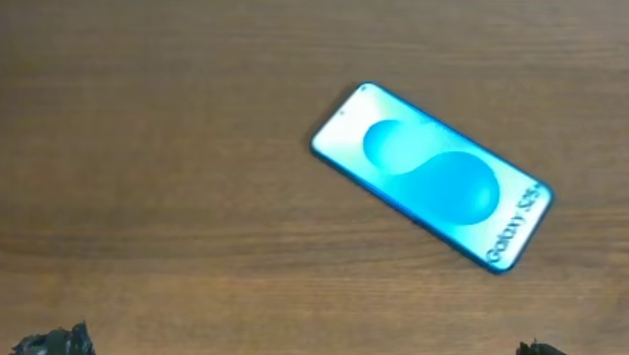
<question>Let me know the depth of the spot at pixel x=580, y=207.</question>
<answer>31.6 cm</answer>
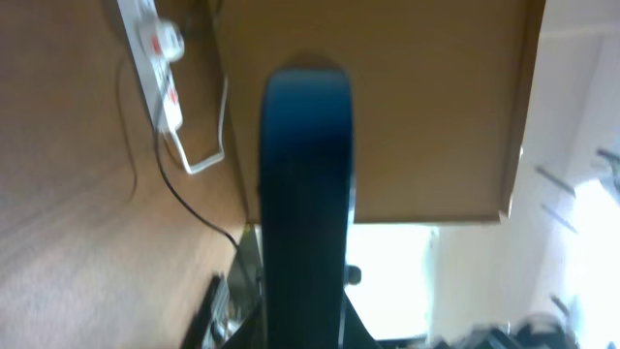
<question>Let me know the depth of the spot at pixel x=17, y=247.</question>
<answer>25.4 cm</answer>
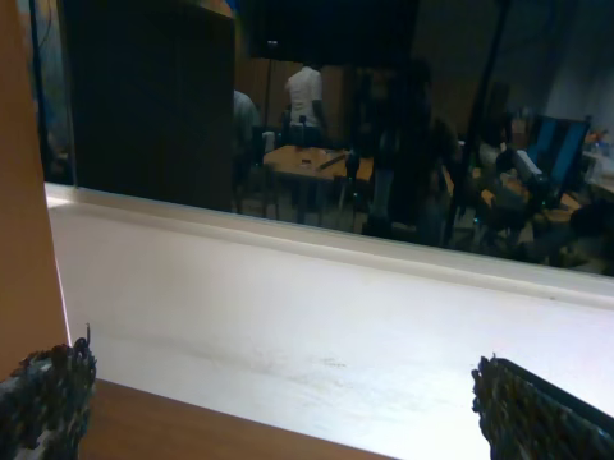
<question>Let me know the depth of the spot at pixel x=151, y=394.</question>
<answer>81.2 cm</answer>
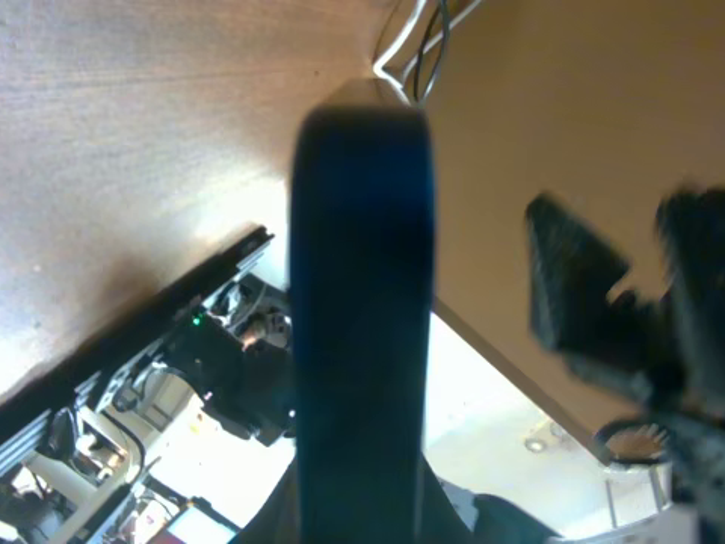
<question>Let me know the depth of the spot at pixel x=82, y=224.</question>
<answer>24.6 cm</answer>
